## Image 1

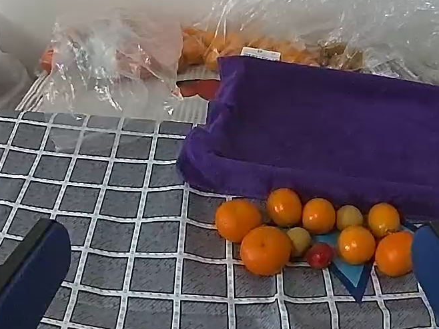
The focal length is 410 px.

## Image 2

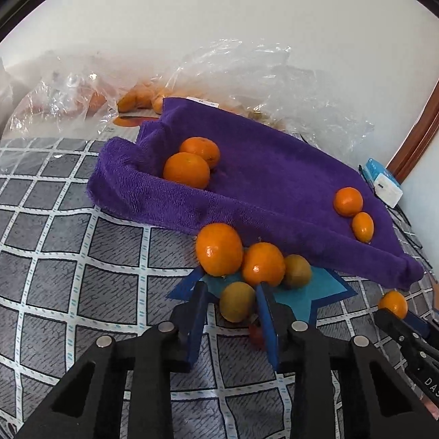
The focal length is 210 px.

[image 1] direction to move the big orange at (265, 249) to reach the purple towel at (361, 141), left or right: right
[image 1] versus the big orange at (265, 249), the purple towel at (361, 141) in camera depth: farther
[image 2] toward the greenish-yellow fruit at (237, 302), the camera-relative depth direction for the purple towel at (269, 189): closer
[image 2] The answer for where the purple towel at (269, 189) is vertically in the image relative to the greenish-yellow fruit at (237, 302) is up.
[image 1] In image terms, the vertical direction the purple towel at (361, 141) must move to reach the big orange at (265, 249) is down.
